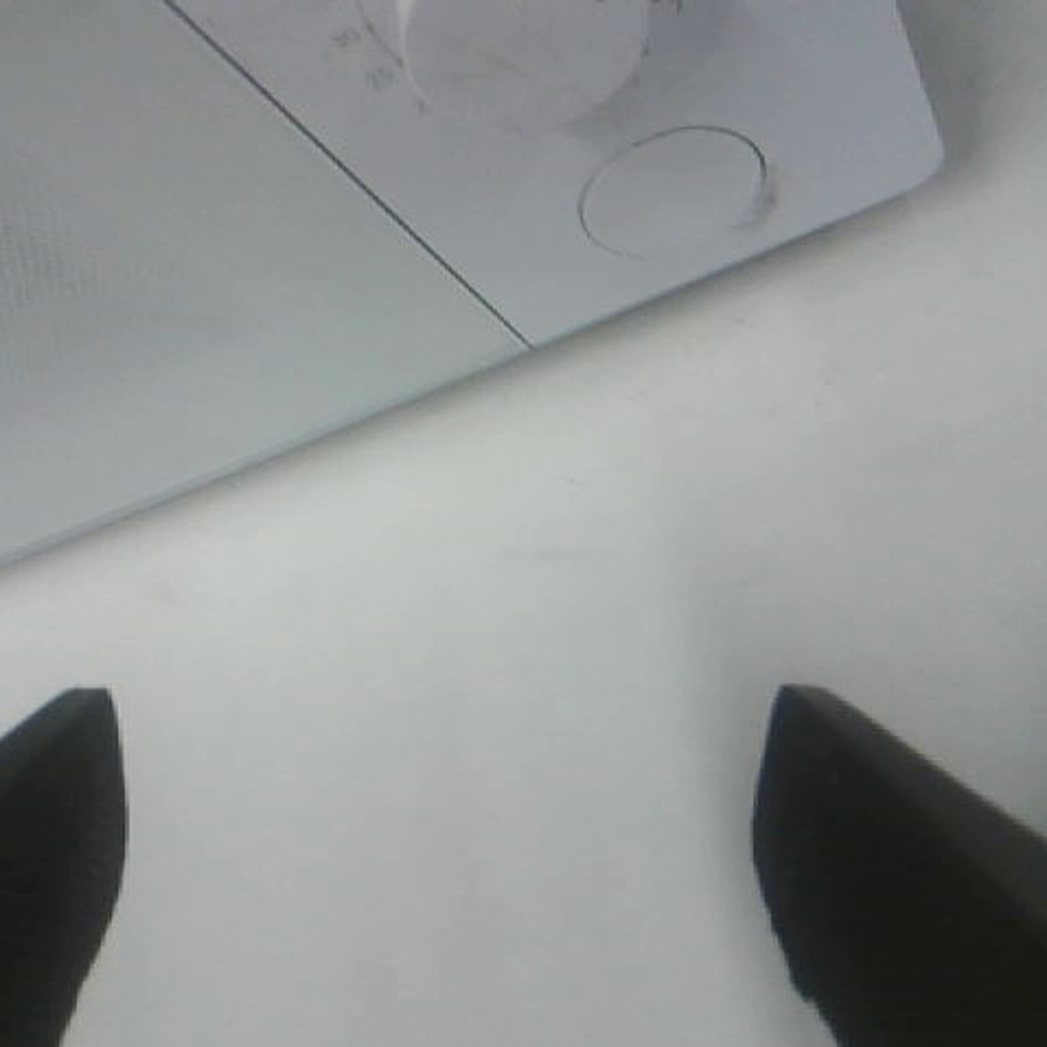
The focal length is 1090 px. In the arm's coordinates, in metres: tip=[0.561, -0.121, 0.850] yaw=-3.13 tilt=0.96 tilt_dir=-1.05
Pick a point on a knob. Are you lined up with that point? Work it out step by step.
Knob: pixel (522, 58)
Where the gripper would land if lowered vertically: (763, 859)
Offset right in the image ≈ 0.013 m (measured parallel to the ground, though from here the point appears left of the landing spot)
Offset up in the image ≈ 0.101 m
Image right, in the arm's axes = (cos(yaw), sin(yaw)) = (cos(-3.13), sin(-3.13)) = (-1.000, -0.012)
Image up, in the arm's axes = (-sin(yaw), cos(yaw)) = (0.012, -1.000)
Move = offset right * image right + offset up * image up = 0.013 * (-1.000, -0.012) + 0.101 * (0.012, -1.000) = (-0.012, -0.101) m
Target = tip + move = (0.561, -0.121) + (-0.012, -0.101) = (0.549, -0.222) m
Length of the move = sqrt((-0.012)^2 + (-0.101)^2) = 0.102 m
Lined up (within 0.02 m)? 0.102 >= 0.02, so no
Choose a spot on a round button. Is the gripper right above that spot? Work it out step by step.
Round button: pixel (671, 193)
Where the gripper would land if lowered vertically: (763, 859)
Offset right in the image ≈ 0.013 m (measured parallel to the ground, though from here the point appears left of the landing spot)
Offset up in the image ≈ 0.116 m
Image right, in the arm's axes = (cos(yaw), sin(yaw)) = (cos(-3.13), sin(-3.13)) = (-1.000, -0.012)
Image up, in the arm's axes = (-sin(yaw), cos(yaw)) = (0.012, -1.000)
Move = offset right * image right + offset up * image up = 0.013 * (-1.000, -0.012) + 0.116 * (0.012, -1.000) = (-0.012, -0.116) m
Target = tip + move = (0.561, -0.121) + (-0.012, -0.116) = (0.549, -0.237) m
Length of the move = sqrt((-0.012)^2 + (-0.116)^2) = 0.117 m
Lined up (within 0.02 m)? 0.117 >= 0.02, so no
